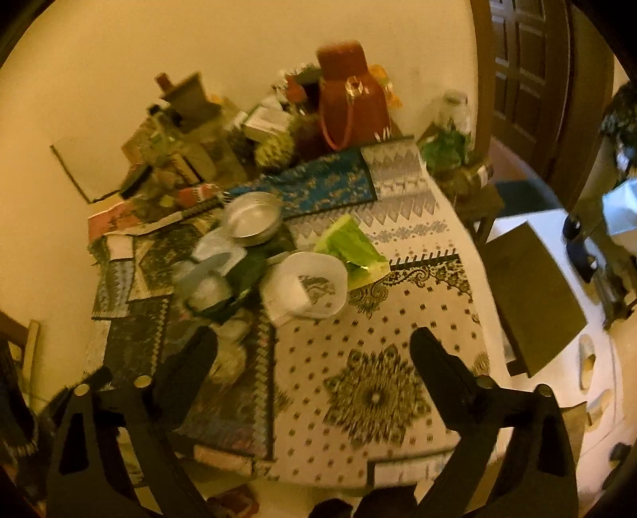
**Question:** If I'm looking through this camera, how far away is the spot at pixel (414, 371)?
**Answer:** Its depth is about 0.198 m.

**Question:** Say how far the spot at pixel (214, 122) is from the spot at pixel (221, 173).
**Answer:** About 0.105 m.

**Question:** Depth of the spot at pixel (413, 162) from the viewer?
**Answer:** It's about 0.317 m away.

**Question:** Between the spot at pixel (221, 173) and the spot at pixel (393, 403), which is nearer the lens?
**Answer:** The spot at pixel (393, 403), it seems.

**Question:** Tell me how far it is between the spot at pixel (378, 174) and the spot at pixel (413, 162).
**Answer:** I'd say 0.057 m.

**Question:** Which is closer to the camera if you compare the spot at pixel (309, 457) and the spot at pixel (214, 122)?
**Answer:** The spot at pixel (309, 457) is closest.

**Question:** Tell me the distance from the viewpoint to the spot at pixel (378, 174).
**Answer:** Estimated at 0.340 m.

